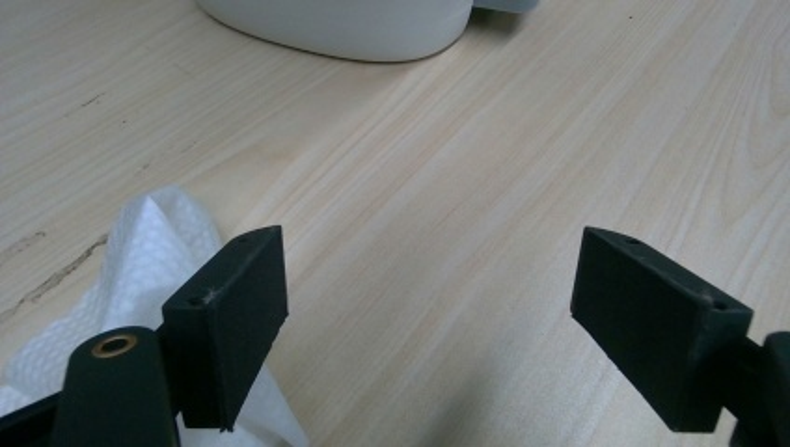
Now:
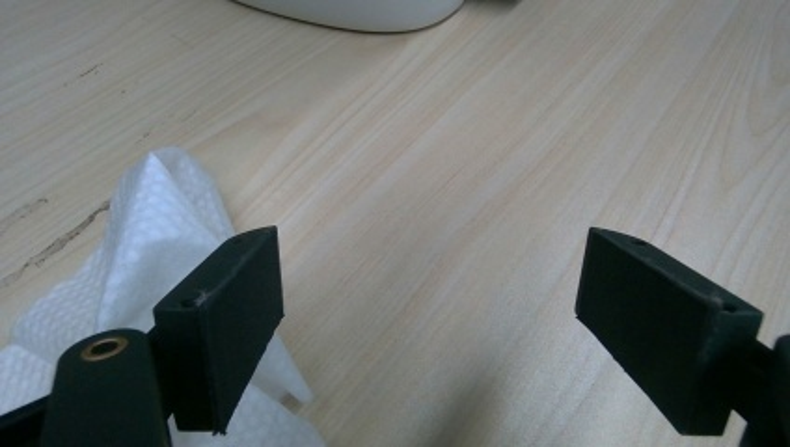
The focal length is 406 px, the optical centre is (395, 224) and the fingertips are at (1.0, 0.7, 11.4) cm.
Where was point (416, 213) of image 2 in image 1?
[416, 248]
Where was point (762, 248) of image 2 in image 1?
[766, 285]
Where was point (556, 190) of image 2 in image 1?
[556, 225]
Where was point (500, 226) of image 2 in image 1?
[500, 262]
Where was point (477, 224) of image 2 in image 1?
[478, 260]
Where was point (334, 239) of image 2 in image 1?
[333, 275]
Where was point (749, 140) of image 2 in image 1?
[751, 173]
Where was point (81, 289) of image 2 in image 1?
[76, 327]
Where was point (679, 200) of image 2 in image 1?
[680, 235]
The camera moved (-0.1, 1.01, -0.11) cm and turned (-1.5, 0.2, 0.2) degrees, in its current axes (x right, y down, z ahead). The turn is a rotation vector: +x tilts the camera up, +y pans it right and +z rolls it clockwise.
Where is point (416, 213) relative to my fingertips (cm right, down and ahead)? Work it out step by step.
Match in image 1: (416, 248)
Lens distortion: small
With the camera's turn undone = (416, 248) rotated by (1.5, -0.2, -0.2) degrees = (415, 237)
Disparity in y = 237 − 213 = 24 px
Pixels from centre = 237 − 224 = 13 px
Depth = (focal length × move down − pixels from centre × move ahead) / disparity = (406 × 1.01 − 13 × (-0.11)) / 24 = (410.06 − (-1.43)) / 24 = 411.49 / 24 = 17.1 cm
Right of the camera = (x − centre x) × depth / focal length = (416 − 395) × 17.1 / 406 = 0.9 cm
Down from the camera = (y − centre y) × depth / focal length = (213 − 224) × 17.1 / 406 = -0.5 cm
From the fingertips = (right, down, depth) − fingertips = (0.9, -0.5, 17.1) − (1.0, 0.7, 11.4) = (-0.1, -1.2, 5.7) cm
Between the fingers? no
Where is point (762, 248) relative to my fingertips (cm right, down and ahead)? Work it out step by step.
Match in image 1: (766, 285)
Lens distortion: small
With the camera's turn undone = (766, 285) rotated by (1.5, -0.2, -0.2) degrees = (762, 273)
Disparity in y = 273 − 248 = 25 px
Pixels from centre = 273 − 224 = 49 px
Depth = (focal length × move down − pixels from centre × move ahead) / disparity = (406 × 1.01 − 49 × (-0.11)) / 25 = (410.06 − (-5.39)) / 25 = 415.45 / 25 = 16.6 cm
Right of the camera ≈ 15.2 cm
Down from the camera ≈ 1.0 cm
From the fingertips = (right, down, depth) − fingertips = (15.2, 1.0, 16.6) − (1.0, 0.7, 11.4) = (14.2, 0.3, 5.2) cm
Between the fingers? no
